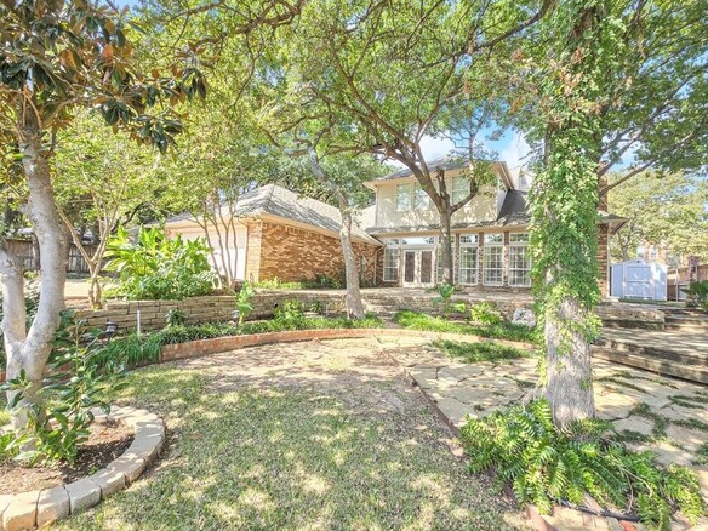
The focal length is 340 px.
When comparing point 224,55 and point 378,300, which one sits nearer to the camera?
point 224,55

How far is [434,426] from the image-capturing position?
341cm

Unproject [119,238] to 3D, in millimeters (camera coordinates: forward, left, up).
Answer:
(7527, 5066, 587)

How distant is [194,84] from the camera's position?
8.64 ft

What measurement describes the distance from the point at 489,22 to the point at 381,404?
7.82 m

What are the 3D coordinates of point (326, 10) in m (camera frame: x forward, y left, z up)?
(6.30, 0.49, 4.67)

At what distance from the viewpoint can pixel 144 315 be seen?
6.22 metres

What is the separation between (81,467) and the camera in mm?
2559

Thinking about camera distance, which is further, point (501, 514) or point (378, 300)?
point (378, 300)

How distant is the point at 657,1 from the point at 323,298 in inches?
383

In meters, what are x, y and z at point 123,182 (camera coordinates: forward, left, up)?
(6.73, 4.45, 1.60)

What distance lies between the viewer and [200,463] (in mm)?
2686

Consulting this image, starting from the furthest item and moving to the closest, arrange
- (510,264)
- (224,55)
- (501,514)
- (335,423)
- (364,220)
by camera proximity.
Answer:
(364,220) > (510,264) > (224,55) > (335,423) > (501,514)

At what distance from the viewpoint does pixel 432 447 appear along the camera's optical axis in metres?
2.98

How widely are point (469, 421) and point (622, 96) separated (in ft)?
11.6

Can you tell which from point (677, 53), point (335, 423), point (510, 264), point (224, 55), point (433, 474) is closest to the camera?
point (433, 474)

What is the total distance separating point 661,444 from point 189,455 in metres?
4.06

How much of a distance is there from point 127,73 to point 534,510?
414 cm

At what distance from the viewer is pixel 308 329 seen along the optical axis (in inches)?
297

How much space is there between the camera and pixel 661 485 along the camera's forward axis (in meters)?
2.25

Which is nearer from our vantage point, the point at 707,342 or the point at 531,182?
the point at 531,182

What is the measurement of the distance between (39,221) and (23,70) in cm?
102

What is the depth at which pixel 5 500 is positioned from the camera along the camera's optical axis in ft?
6.83
